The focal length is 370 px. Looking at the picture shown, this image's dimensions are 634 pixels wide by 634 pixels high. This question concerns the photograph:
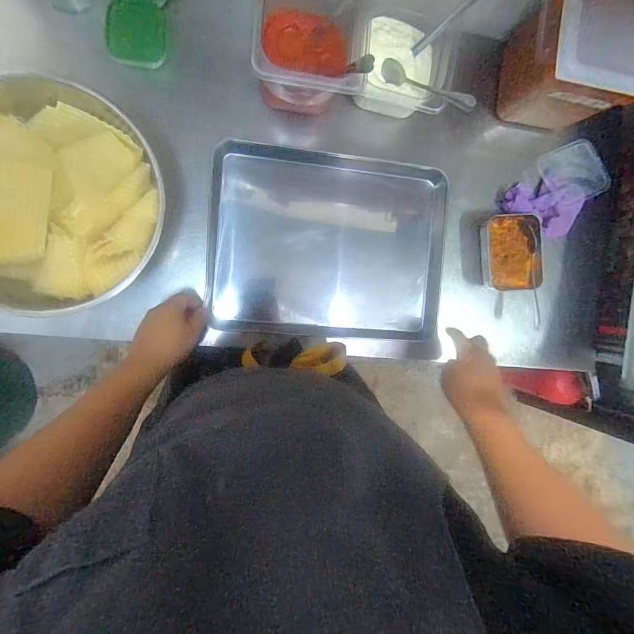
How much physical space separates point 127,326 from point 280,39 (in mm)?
511

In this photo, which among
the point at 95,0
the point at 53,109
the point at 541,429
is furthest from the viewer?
the point at 541,429

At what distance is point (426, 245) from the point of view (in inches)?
26.34

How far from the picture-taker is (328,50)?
1.835 ft

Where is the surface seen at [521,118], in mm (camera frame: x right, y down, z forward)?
(359, -351, 648)

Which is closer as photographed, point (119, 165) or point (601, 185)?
point (119, 165)

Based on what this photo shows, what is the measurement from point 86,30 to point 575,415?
1570 millimetres

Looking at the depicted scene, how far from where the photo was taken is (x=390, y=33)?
0.581 m

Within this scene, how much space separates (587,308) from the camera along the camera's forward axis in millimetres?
746

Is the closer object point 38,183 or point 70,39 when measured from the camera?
point 38,183

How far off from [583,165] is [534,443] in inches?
51.30

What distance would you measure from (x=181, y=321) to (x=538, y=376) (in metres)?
1.180

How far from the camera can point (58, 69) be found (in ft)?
2.108

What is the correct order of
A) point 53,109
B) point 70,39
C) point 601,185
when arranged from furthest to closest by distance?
point 601,185, point 70,39, point 53,109

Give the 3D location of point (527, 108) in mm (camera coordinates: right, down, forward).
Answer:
(359, -357, 626)

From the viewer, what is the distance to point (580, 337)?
2.477ft

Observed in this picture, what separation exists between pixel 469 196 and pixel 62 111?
66.2cm

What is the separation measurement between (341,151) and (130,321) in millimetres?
491

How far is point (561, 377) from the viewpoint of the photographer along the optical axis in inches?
47.12

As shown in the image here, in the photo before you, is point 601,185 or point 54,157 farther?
point 601,185

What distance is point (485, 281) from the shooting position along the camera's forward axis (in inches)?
26.45

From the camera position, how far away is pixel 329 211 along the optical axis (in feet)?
2.486

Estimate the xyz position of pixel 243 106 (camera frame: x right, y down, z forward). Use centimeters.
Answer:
(-15.6, -45.0, 76.5)
